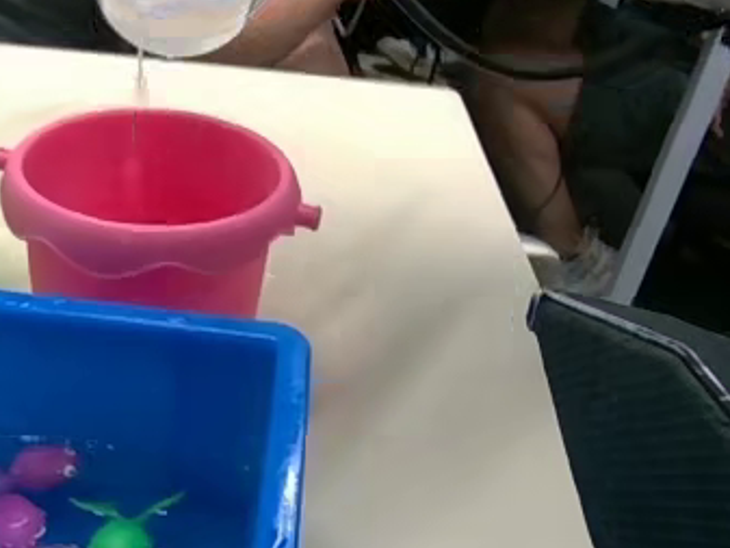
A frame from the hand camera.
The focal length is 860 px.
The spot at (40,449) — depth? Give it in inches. 10.8 inches or so.
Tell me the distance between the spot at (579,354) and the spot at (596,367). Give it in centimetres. Roughly 0.4 centimetres.
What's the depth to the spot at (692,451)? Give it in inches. Estimated at 2.9 inches.
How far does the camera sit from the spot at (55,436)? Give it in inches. Maybe 10.9 inches.
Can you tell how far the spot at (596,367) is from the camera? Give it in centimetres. Roughly 8.8 centimetres from the viewpoint.
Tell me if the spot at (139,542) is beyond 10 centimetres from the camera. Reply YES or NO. YES
